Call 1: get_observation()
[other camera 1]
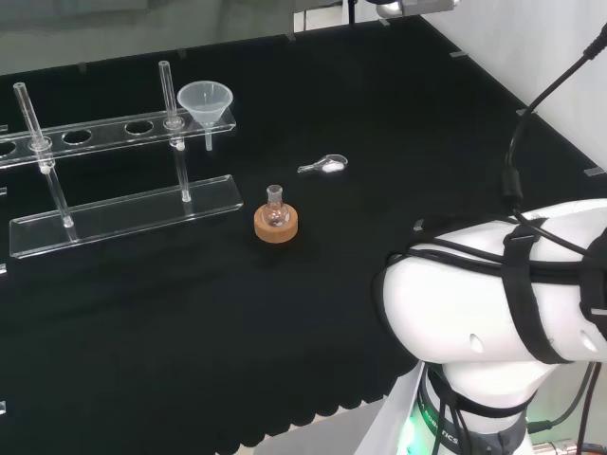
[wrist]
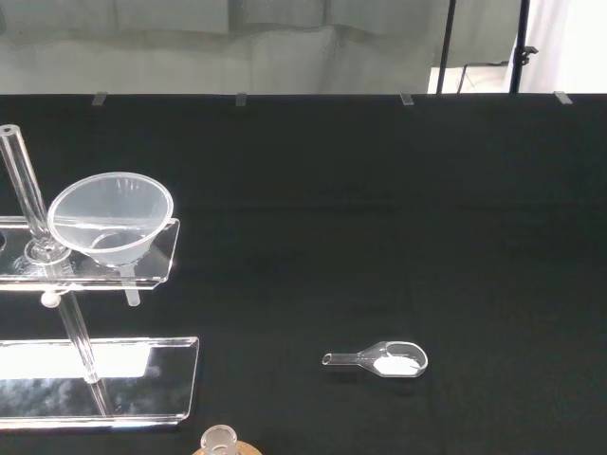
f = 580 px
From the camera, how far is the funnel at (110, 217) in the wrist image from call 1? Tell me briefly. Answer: Approximately 47.0 cm.
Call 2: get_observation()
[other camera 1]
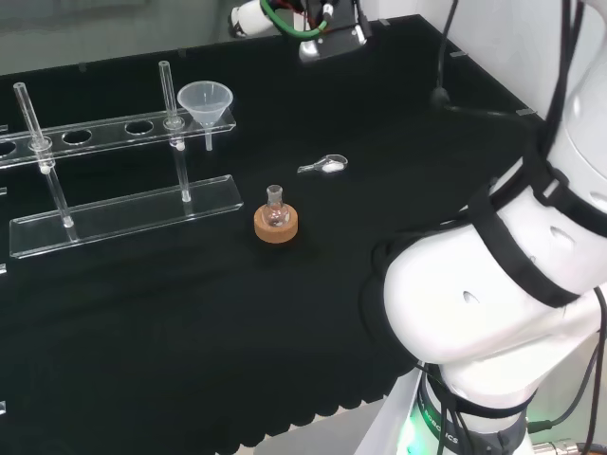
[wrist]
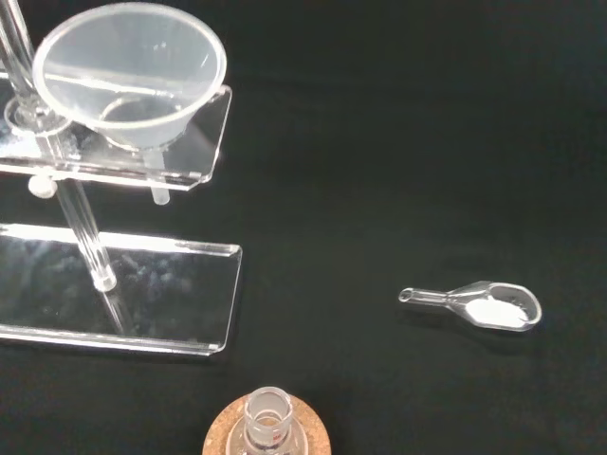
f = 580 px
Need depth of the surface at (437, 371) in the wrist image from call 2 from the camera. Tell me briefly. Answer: 42.5 cm.
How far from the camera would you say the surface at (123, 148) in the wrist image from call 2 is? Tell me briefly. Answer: 30.1 cm.
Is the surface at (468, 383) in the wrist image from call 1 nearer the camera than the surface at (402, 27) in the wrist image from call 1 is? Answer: Yes
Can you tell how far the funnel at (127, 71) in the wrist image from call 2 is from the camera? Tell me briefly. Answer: Close to 31.4 cm.
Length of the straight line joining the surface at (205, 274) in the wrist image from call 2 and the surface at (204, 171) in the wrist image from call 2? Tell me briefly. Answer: approx 18.3 cm
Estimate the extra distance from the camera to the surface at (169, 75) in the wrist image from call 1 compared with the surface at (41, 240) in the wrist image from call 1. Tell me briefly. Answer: By about 96.4 cm.
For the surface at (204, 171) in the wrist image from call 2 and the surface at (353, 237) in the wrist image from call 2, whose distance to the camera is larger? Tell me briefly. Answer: The surface at (353, 237) in the wrist image from call 2 is more distant.
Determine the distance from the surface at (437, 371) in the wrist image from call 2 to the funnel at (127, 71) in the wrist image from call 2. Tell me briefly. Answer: 29.2 cm
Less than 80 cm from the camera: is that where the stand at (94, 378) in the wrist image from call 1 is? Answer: Yes
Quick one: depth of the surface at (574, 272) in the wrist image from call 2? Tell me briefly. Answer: The depth is 48.9 cm.
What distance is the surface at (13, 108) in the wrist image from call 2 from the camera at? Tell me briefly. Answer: 30.7 cm or so.
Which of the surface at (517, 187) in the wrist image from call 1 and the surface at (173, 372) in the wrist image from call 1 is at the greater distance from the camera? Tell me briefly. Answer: I'd go with the surface at (517, 187) in the wrist image from call 1.
